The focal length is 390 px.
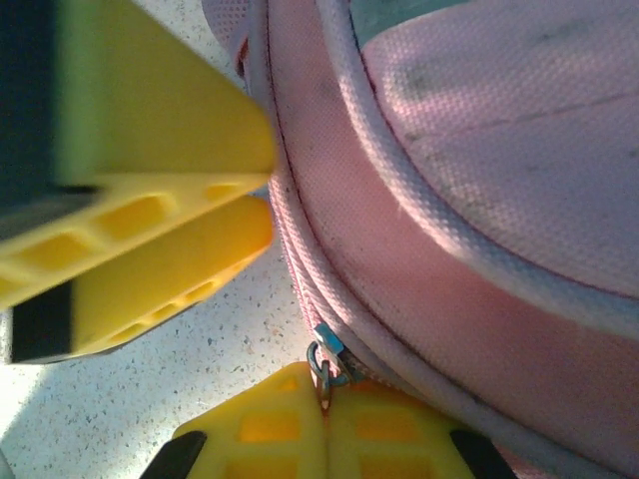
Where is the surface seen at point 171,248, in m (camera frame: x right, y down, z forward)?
(-0.043, 0.002, 0.112)

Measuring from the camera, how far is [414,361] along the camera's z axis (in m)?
0.07

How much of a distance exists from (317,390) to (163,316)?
0.06 m

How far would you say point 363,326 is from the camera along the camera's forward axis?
0.07m

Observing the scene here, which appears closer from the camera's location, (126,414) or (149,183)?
(149,183)

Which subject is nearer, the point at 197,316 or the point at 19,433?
the point at 197,316

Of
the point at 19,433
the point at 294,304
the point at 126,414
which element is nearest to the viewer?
the point at 294,304

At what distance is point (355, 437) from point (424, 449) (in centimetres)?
1.0

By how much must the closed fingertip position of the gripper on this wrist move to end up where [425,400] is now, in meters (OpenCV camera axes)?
(0.018, -0.006, -0.022)

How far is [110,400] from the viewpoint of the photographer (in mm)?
260

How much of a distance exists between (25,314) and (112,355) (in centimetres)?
18.4

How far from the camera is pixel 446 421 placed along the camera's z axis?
0.215ft

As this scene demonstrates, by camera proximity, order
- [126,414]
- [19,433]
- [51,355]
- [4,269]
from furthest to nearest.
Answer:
[19,433] > [126,414] > [51,355] > [4,269]

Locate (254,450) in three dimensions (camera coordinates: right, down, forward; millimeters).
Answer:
(-10, 31, 59)

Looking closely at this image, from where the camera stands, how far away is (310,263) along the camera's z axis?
80 mm

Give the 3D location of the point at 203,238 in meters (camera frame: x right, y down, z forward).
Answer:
(-0.034, -0.002, 0.114)

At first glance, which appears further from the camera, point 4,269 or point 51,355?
point 51,355

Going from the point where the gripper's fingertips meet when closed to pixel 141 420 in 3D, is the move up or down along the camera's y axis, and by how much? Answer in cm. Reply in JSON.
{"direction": "down", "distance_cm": 7.7}

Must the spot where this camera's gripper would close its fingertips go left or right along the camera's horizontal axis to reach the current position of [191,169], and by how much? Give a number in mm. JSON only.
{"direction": "left", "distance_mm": 20}

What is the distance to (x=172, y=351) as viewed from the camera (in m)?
0.24

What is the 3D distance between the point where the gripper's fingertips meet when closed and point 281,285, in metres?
0.12

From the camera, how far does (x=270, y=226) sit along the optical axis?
0.12m

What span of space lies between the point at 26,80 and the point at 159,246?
0.07 m

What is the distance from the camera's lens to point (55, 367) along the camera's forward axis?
296 millimetres

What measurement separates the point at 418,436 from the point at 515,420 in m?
0.02

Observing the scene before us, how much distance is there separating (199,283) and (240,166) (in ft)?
0.17

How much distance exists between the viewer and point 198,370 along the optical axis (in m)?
0.23
